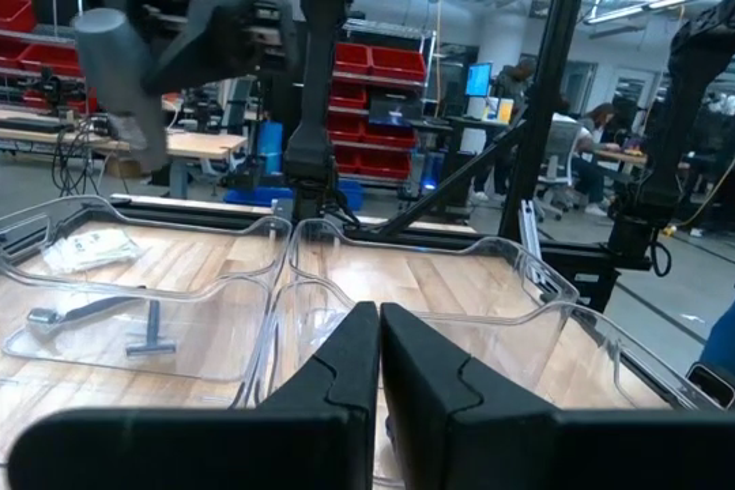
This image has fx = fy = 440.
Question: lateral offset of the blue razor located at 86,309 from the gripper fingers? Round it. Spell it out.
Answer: Nine inches left

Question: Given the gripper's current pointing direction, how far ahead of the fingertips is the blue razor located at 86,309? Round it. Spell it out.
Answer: Ten inches

